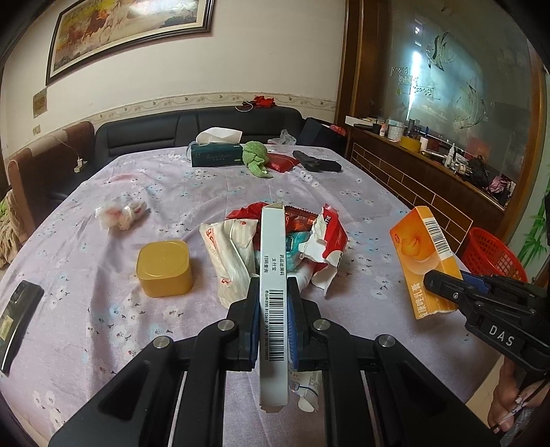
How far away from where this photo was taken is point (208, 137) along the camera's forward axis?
0.544m

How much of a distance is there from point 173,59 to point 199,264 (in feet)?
6.193

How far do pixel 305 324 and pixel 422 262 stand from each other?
14.6cm

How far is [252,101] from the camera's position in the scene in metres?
1.539

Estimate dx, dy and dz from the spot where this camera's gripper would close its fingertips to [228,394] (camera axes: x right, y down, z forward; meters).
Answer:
(-0.037, 0.101, 0.001)

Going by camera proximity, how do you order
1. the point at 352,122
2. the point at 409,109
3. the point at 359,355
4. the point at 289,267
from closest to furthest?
the point at 359,355
the point at 289,267
the point at 409,109
the point at 352,122

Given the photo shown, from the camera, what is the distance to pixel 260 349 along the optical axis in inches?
3.37

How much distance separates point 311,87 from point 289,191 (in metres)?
1.651

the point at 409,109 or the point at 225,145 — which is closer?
the point at 225,145

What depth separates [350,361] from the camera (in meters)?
0.055

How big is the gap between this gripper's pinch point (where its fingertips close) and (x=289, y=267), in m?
0.089

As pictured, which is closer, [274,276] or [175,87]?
[274,276]

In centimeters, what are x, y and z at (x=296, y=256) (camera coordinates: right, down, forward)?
(2.3, 2.9, 21.9)

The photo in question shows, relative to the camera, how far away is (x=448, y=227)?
2.074ft

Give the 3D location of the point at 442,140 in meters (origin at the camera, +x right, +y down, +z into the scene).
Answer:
(0.822, -0.433, 0.717)

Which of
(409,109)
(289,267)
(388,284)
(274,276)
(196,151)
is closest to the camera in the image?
(274,276)

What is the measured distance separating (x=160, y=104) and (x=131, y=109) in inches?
11.52

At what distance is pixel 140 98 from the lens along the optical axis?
1.302 meters

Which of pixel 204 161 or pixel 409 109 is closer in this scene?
pixel 204 161

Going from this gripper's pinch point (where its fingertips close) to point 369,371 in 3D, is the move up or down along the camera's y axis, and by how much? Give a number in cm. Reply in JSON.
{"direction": "down", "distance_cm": 1.8}

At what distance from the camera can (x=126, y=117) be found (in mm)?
1352

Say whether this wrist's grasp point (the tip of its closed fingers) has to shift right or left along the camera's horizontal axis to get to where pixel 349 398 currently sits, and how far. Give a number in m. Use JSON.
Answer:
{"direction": "right", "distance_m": 0.021}

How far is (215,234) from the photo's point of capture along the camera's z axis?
0.733 feet

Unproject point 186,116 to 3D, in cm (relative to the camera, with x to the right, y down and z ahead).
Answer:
(-67.3, -85.8, 135.3)

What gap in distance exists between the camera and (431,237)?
0.150 meters

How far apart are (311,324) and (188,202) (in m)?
0.364

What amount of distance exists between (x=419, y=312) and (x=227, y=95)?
187.4 cm
